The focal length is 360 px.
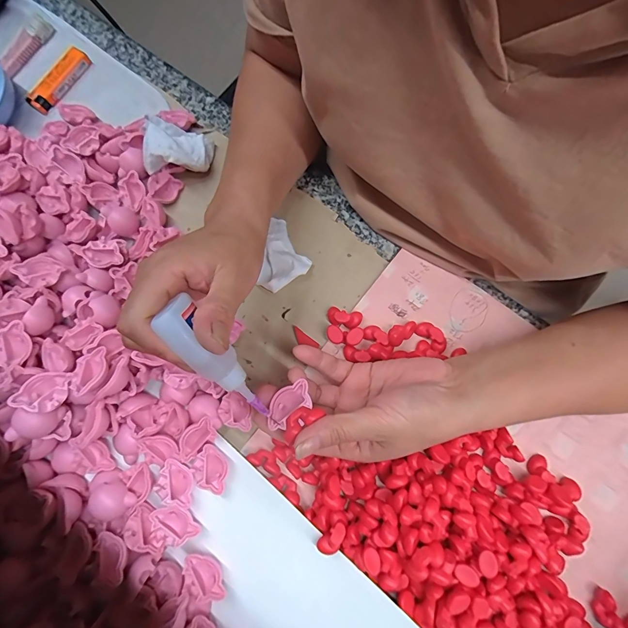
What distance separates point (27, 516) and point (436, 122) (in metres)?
0.402

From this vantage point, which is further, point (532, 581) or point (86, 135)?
point (86, 135)

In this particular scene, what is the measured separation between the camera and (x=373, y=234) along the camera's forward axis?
1.143 ft

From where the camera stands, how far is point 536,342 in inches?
10.82

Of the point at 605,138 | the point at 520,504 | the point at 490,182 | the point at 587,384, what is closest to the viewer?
the point at 605,138

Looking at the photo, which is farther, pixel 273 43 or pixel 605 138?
pixel 273 43

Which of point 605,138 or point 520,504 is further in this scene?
point 520,504

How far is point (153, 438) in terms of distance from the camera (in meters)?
0.289

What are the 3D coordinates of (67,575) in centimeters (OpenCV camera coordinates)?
(-17.7, 18.8, 25.6)

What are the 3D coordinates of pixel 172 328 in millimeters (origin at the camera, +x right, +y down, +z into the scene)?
(-73, 8, 185)

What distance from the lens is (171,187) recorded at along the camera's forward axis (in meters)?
0.358

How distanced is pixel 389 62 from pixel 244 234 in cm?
13.8

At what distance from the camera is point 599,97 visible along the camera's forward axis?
6.46 inches

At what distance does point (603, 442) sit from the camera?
0.982ft

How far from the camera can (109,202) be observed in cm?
35.7

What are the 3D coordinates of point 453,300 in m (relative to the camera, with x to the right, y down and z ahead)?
(0.129, -0.013, 0.331)

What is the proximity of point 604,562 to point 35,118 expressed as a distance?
2.278 feet

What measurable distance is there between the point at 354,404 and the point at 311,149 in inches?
9.34

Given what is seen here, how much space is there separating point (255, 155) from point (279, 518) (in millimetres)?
294

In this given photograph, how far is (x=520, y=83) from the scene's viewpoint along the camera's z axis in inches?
7.08

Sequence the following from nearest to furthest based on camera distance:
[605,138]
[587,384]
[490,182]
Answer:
[605,138] < [490,182] < [587,384]

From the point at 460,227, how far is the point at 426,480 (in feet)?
0.649

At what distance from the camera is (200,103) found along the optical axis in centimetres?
38.7
